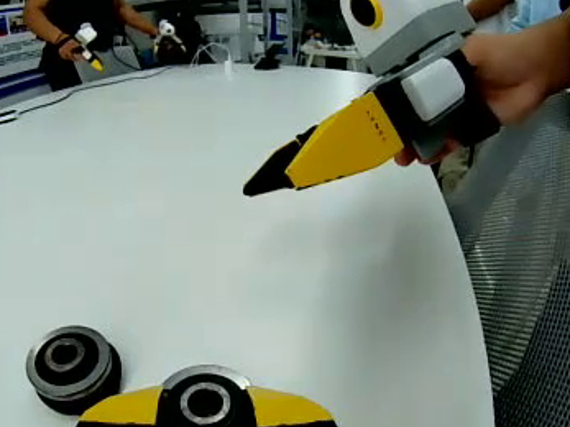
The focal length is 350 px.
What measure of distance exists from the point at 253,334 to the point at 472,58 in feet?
0.67

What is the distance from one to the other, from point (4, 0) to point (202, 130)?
7.668ft

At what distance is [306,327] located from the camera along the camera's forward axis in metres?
0.18

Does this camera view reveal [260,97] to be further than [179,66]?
No

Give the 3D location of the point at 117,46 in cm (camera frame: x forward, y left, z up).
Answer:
(141.6, 76.9, 83.4)

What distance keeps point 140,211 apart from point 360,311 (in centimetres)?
19.5

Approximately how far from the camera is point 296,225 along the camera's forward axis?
0.27 metres

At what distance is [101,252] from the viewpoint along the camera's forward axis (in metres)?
0.22

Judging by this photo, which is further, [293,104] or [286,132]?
[293,104]

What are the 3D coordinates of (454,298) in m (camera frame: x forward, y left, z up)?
(0.210, -0.116, -0.053)

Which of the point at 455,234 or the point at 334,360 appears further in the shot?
the point at 455,234

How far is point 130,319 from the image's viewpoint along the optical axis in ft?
0.56

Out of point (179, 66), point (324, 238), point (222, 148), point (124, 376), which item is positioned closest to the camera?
point (124, 376)

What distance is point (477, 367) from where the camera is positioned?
0.524 ft

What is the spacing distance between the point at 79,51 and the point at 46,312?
3.988ft

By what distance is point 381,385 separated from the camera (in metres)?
0.15

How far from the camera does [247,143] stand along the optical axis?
17.65 inches

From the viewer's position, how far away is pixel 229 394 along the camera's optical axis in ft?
0.39

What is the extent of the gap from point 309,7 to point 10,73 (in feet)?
16.93

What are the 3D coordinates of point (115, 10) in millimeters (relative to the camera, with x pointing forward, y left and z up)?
(1331, 751, 1005)

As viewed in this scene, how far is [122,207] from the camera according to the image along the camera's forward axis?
0.922 feet

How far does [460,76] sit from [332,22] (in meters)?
6.35

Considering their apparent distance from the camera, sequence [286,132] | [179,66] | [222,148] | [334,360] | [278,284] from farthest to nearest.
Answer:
1. [179,66]
2. [286,132]
3. [222,148]
4. [278,284]
5. [334,360]
